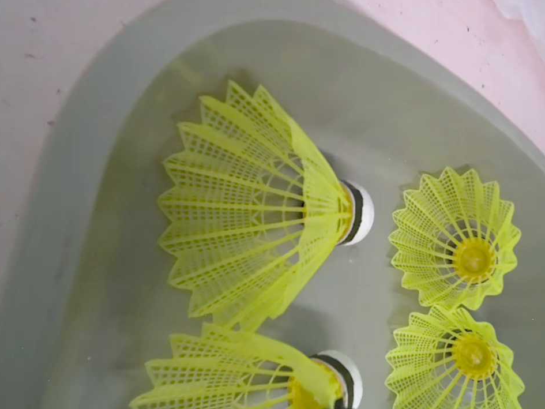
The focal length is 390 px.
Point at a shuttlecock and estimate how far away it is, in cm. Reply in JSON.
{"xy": [455, 237], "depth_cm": 19.9}
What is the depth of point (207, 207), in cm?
12.6
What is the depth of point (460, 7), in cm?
26.2
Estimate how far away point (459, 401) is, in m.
0.198
